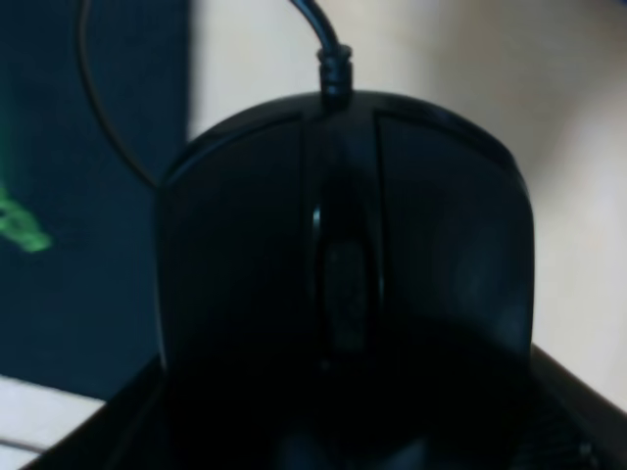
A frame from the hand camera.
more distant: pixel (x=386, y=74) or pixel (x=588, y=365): Pixel (x=588, y=365).
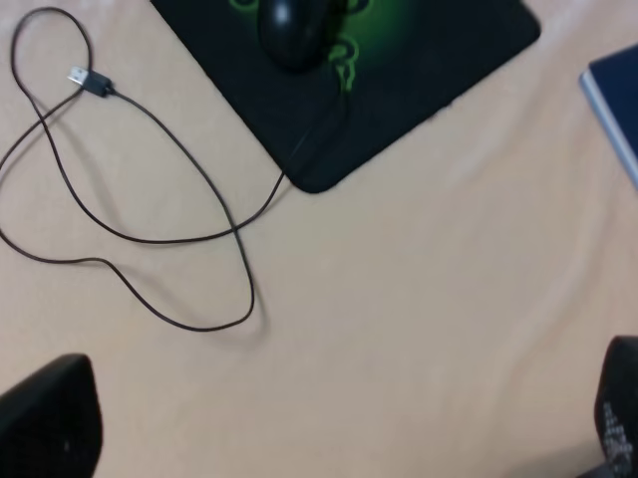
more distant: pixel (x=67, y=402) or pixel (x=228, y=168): Pixel (x=228, y=168).
